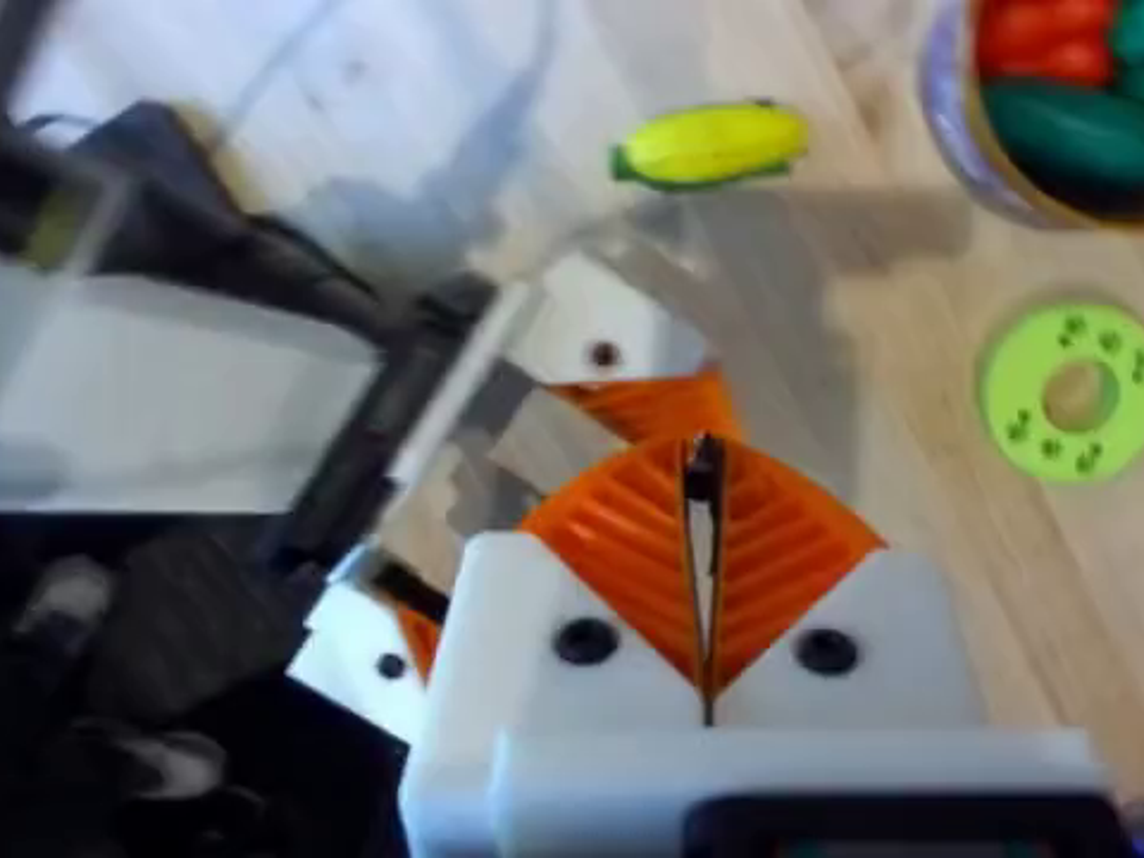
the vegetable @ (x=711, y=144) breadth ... 3.5 centimeters
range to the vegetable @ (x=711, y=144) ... 38.9 centimeters
